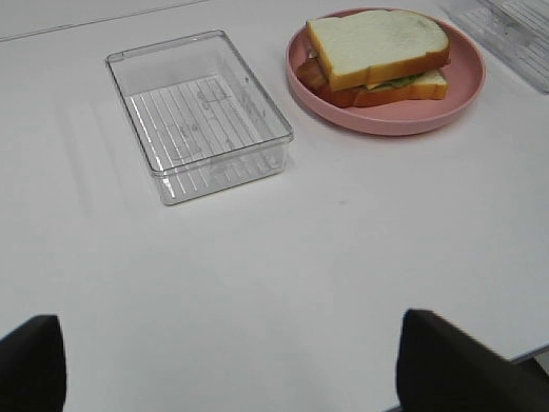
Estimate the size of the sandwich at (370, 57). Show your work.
Actual size: about 14.5 cm
Endpoints: (306, 60), (448, 54)
Apparent size = sqrt((448 - 306)^2 + (60 - 54)^2) = 142 px
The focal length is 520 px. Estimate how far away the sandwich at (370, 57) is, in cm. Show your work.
Distance = focal length * actual size / apparent size = 520 * 14.5 / 142 = 53.1 cm
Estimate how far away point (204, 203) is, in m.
0.47
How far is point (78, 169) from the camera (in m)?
0.51
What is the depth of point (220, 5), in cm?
70.2
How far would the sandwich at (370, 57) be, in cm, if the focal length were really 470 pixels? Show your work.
Distance = focal length * actual size / apparent size = 470 * 14.5 / 142 = 48.0 cm
